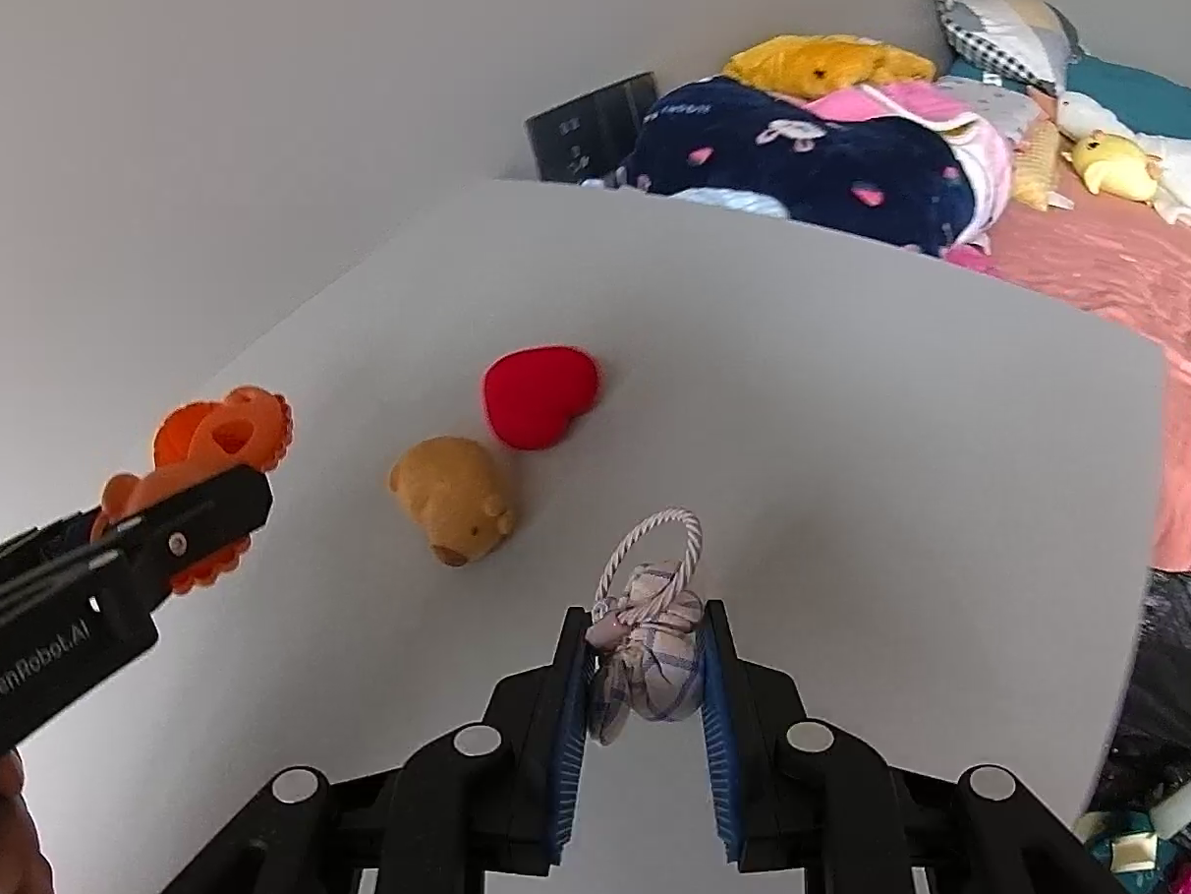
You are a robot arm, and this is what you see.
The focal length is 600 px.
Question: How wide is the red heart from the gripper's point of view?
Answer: Somewhere near 4.6 centimeters.

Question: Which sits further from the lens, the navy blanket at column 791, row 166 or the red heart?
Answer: Probably the navy blanket.

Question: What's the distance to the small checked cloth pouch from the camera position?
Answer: I'd say 11.2 centimeters.

